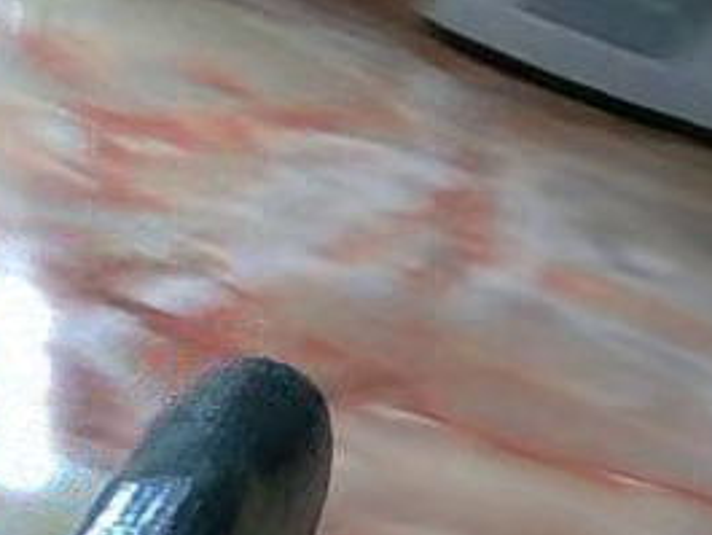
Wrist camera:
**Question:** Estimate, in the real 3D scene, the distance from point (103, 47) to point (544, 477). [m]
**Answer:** 0.308 meters.

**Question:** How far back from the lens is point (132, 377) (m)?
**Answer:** 0.289 meters.

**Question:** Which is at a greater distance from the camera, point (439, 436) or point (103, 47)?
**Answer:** Point (103, 47).

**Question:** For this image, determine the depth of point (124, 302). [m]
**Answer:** 0.320 meters.

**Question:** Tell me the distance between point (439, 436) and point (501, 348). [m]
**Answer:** 0.056 meters.

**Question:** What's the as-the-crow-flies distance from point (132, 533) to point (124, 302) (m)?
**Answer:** 0.253 meters.

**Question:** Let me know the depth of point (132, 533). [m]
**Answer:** 0.071 meters.

